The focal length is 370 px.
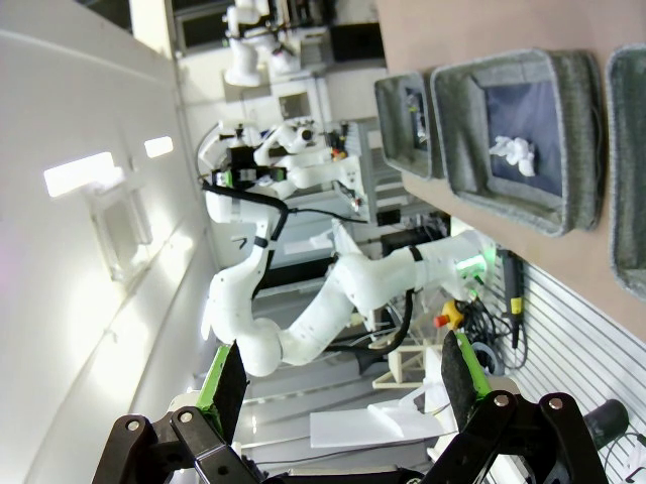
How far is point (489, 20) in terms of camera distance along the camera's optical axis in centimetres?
46.4

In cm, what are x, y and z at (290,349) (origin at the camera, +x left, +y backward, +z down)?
(8.7, -96.6, 26.2)

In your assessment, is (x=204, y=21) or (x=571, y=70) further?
(x=204, y=21)

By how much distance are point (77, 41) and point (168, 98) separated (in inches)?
113.22

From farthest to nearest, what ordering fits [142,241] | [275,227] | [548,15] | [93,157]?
[142,241]
[93,157]
[275,227]
[548,15]

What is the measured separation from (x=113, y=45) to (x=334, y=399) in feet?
15.29

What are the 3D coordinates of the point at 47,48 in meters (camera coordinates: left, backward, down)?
(2.092, -1.929, -1.543)

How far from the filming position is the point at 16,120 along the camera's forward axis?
1.61 meters

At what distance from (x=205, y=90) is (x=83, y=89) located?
12.144ft

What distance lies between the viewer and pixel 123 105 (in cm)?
341.6

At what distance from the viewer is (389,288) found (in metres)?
0.90

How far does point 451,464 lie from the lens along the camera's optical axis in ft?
0.24

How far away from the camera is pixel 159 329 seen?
3.34m

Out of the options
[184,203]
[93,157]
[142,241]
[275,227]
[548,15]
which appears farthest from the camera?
[184,203]

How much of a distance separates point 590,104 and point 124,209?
3566 mm

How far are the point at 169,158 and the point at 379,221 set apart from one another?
3.79 m

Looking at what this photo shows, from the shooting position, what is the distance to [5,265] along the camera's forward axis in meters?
1.43

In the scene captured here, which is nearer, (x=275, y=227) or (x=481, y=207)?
(x=481, y=207)

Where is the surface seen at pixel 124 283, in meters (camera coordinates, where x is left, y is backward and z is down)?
(1.673, -2.822, 0.275)

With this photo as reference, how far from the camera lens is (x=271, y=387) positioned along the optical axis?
395.5 cm

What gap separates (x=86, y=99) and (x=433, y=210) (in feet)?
9.82

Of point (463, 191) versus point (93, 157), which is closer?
point (463, 191)

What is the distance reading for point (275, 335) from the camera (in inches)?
37.81
